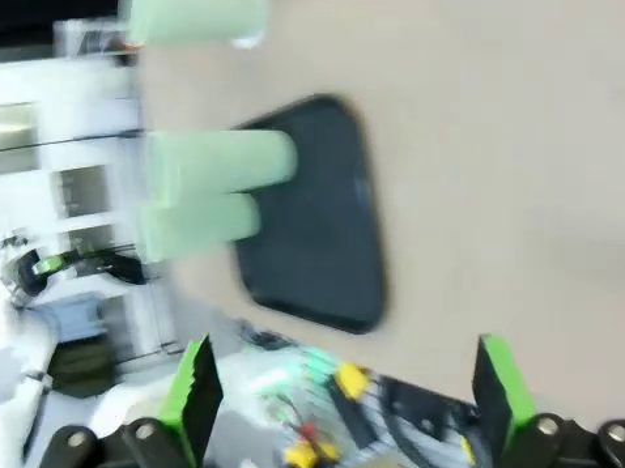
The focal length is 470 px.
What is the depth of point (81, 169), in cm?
382.2
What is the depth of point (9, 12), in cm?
166.9
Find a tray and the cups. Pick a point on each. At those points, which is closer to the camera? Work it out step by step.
Tray: pixel (315, 221), depth ~ 55.9 cm
Cups: pixel (219, 161), depth ~ 50.3 cm
Comparison: 50.3 < 55.9
Closer: cups
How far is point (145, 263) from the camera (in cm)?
409.0
